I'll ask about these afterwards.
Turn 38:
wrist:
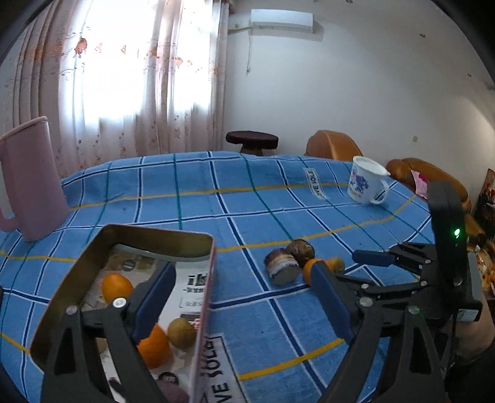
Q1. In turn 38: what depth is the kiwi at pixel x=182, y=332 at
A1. Approx. 0.126 m

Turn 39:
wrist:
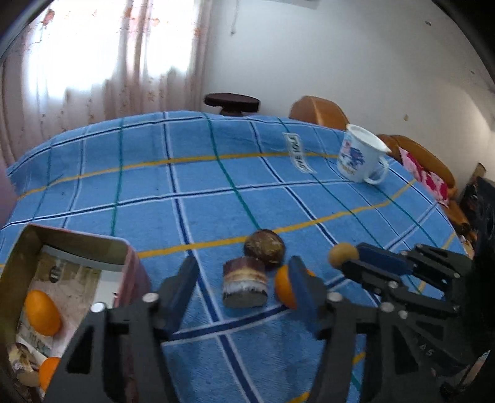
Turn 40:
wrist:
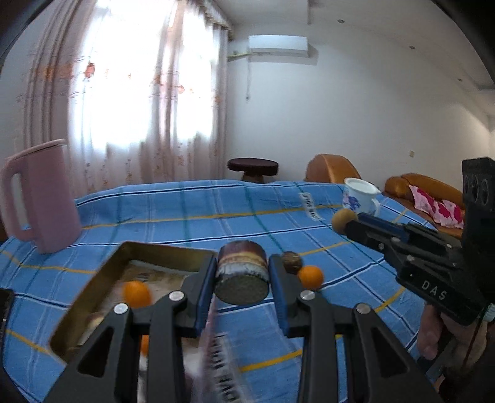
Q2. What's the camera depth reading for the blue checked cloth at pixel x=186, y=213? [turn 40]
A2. Approx. 0.406 m

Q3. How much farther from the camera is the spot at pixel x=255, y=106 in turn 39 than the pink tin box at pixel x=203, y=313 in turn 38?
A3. 1.624 m

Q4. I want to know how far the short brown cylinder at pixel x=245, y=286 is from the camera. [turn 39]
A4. Approx. 0.122 m

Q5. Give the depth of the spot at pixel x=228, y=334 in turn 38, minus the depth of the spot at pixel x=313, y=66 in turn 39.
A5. -1.509 m

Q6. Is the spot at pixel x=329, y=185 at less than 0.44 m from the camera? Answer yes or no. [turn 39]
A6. Yes

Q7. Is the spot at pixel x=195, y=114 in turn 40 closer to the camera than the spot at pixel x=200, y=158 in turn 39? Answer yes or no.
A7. No

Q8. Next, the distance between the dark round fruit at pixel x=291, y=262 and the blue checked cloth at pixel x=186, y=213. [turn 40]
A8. Approx. 0.252 m

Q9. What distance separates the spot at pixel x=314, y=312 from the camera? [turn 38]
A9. Approx. 0.171 m

